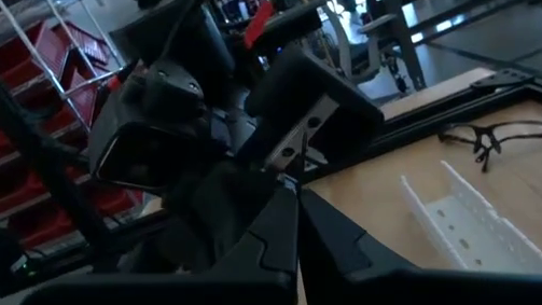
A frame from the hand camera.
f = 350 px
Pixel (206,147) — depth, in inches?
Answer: 7.6 inches or so.
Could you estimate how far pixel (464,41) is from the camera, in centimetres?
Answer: About 279.2 centimetres.
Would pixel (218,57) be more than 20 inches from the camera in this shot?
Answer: Nope.
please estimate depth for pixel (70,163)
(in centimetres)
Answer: It's about 57.5 centimetres away.
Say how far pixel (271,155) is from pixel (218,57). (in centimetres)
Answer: About 8.6 centimetres, straight-line.
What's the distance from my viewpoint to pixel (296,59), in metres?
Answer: It's roughly 0.160 metres from the lens.
